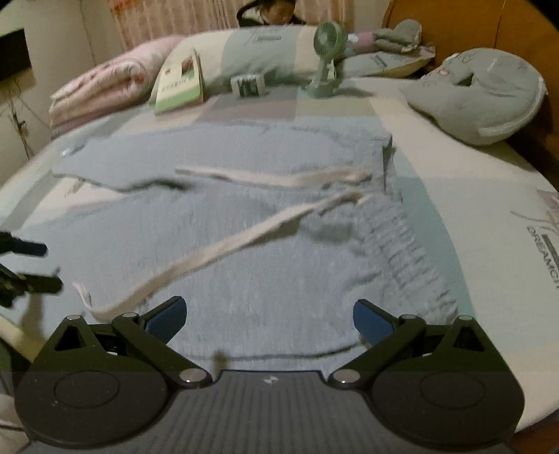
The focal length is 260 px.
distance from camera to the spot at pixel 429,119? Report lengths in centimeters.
It's 43.0 cm away.
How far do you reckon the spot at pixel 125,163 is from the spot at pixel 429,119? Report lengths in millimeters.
Somewhere around 644 mm.
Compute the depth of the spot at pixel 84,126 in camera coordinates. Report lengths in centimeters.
It's about 96.2 cm away.
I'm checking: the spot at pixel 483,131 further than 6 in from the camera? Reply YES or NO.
YES
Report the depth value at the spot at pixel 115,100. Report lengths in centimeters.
The spot at pixel 115,100 sits about 90.2 cm away.
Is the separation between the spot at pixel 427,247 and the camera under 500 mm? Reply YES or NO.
YES
